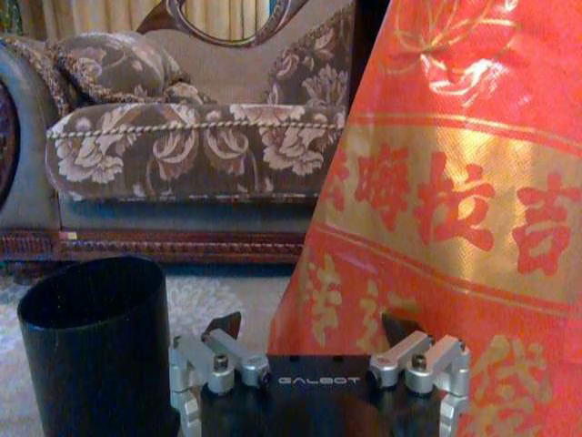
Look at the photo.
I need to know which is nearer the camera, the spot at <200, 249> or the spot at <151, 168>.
The spot at <151, 168>
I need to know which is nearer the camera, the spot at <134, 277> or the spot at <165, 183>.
The spot at <134, 277>
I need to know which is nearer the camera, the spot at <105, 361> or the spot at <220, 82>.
The spot at <105, 361>
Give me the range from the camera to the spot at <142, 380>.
50.9 cm
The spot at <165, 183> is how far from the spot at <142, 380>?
49.3 cm
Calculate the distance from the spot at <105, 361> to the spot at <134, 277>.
19.7 cm
